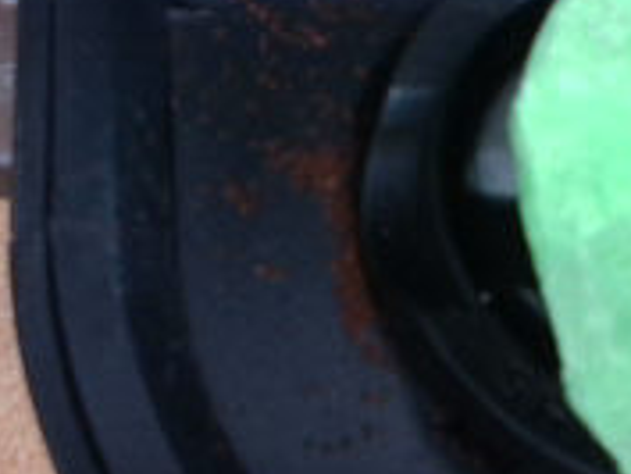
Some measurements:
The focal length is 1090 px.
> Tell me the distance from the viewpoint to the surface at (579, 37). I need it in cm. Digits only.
7.5
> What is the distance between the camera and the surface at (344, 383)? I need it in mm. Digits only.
100
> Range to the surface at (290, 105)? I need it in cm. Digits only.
10.8
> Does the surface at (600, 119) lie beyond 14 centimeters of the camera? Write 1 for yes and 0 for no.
0
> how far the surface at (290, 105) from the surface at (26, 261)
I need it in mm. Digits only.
31
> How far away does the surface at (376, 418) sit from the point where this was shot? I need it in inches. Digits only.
3.9
